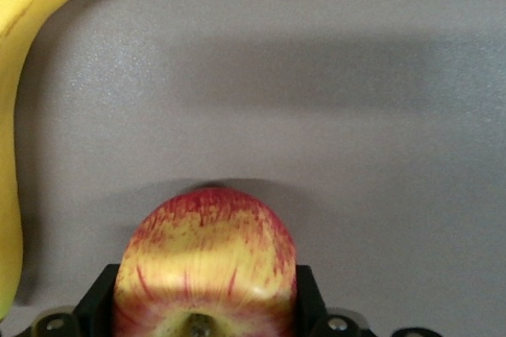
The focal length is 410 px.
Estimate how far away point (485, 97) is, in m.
0.170
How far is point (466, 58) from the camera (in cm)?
16.8
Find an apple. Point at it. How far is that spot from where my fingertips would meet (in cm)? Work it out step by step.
Where the fingertips would meet: pixel (207, 297), depth ≈ 16.4 cm
Apple: pixel (205, 296), depth ≈ 12.2 cm
Forward = object depth - fingertip depth = 12.2 - 16.4 = -4.2 cm
Right of the fingertips ≈ 0.2 cm
Down from the fingertips ≈ -1.6 cm
Distance = √(forward² + right² + down²) = √((-4.2)² + 0.2² + (-1.6)²) = 4.5 cm
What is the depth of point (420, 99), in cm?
17.1
